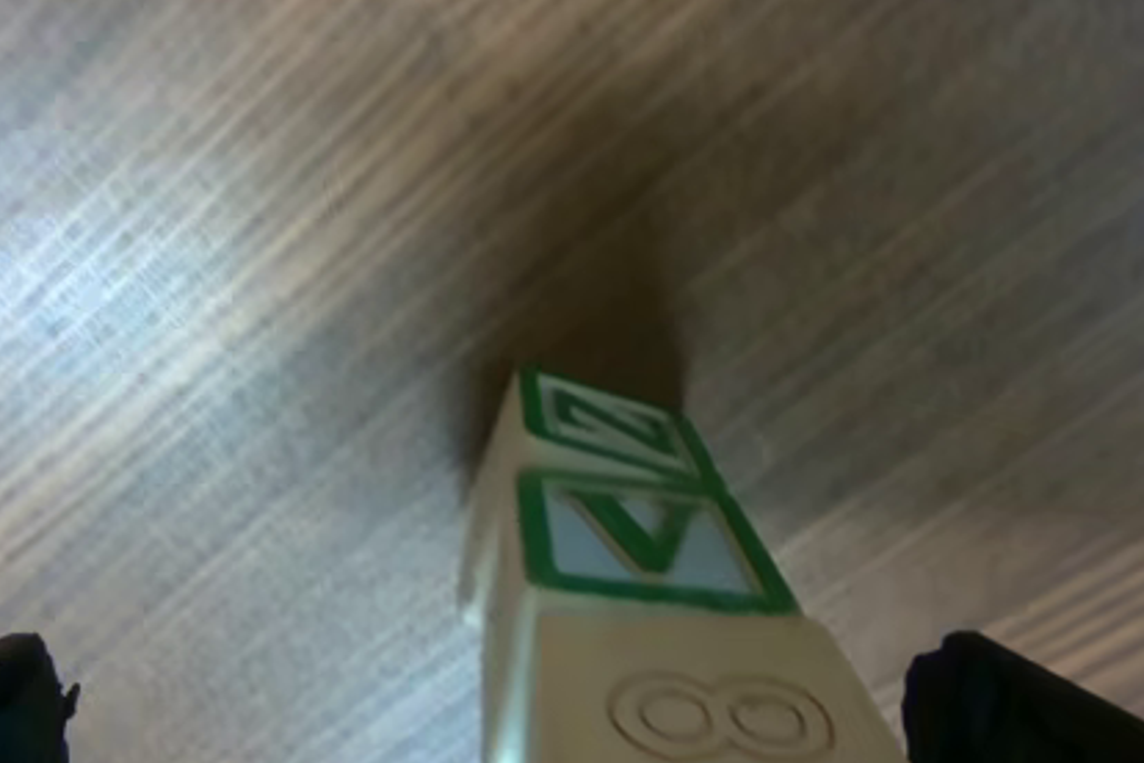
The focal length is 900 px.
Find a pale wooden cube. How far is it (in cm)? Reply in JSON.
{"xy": [714, 750], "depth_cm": 7.3}
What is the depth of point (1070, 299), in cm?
14.5
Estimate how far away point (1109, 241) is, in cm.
14.2
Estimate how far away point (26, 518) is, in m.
0.157
